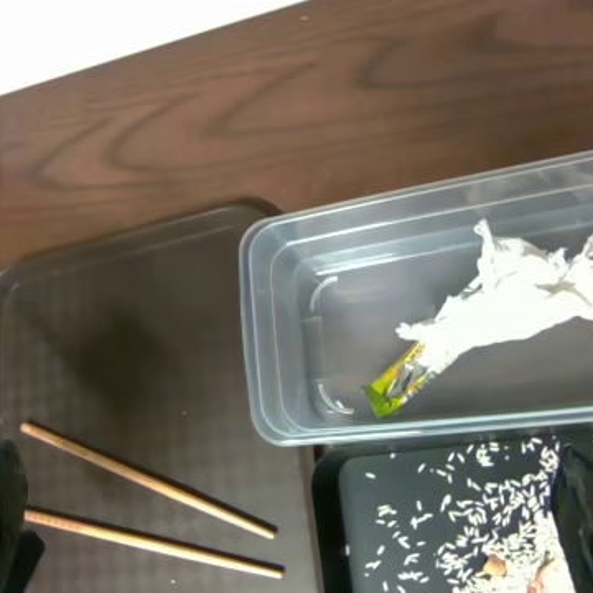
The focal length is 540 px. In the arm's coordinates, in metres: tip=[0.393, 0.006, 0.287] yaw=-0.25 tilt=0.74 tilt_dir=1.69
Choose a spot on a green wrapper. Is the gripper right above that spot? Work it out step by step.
Green wrapper: at (401, 382)
Going straight down, the gripper lands at: (416, 448)
Offset right in the picture: about -0.004 m
Offset up in the picture: about 0.040 m
Picture right, in the arm's axes = (cos(yaw), sin(yaw)) = (cos(-0.25), sin(-0.25)) = (0.969, -0.247)
Picture up, in the arm's axes = (-sin(yaw), cos(yaw)) = (0.247, 0.969)
Move = offset right * picture right + offset up * picture up = -0.004 * (0.969, -0.247) + 0.040 * (0.247, 0.969) = (0.006, 0.040) m
Target = tip + move = (0.393, 0.006) + (0.006, 0.040) = (0.399, 0.046) m
Length of the move = sqrt(0.006^2 + 0.040^2) = 0.040 m
Lined up (within 0.02 m)? 0.040 >= 0.02, so no
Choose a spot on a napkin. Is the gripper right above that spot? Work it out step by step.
Napkin: at (534, 294)
Going straight down, the gripper lands at: (416, 448)
Offset right in the picture: about 0.076 m
Offset up in the picture: about 0.089 m
Picture right, in the arm's axes = (cos(yaw), sin(yaw)) = (cos(-0.25), sin(-0.25)) = (0.969, -0.247)
Picture up, in the arm's axes = (-sin(yaw), cos(yaw)) = (0.247, 0.969)
Move = offset right * picture right + offset up * picture up = 0.076 * (0.969, -0.247) + 0.089 * (0.247, 0.969) = (0.096, 0.067) m
Target = tip + move = (0.393, 0.006) + (0.096, 0.067) = (0.489, 0.073) m
Length of the move = sqrt(0.096^2 + 0.067^2) = 0.117 m
Lined up (within 0.02 m)? 0.117 >= 0.02, so no
